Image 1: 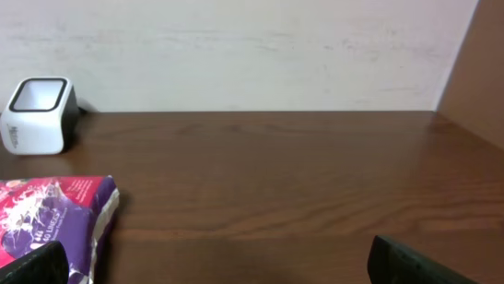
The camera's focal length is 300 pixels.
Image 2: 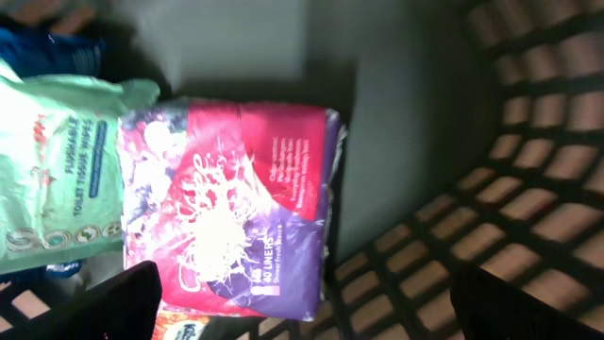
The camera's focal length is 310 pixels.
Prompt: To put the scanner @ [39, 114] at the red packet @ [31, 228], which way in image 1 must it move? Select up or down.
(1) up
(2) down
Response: 2

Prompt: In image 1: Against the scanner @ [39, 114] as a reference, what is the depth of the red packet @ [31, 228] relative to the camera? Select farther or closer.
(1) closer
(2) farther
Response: 1

